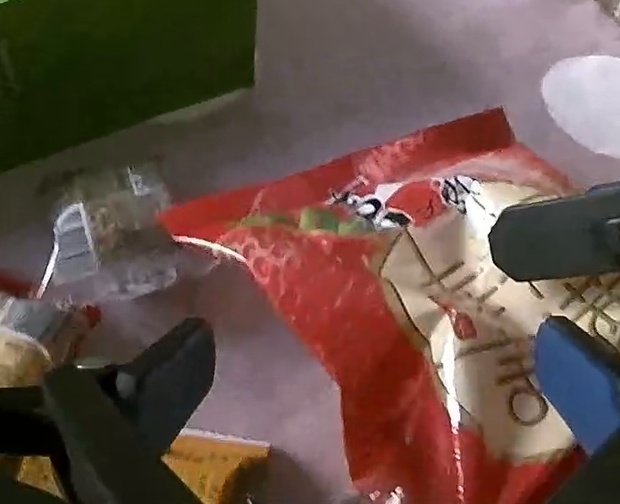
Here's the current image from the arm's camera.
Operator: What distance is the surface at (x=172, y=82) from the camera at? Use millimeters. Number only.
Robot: 235
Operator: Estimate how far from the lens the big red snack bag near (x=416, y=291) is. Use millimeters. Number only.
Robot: 152
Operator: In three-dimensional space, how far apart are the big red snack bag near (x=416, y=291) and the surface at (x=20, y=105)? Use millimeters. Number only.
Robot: 145
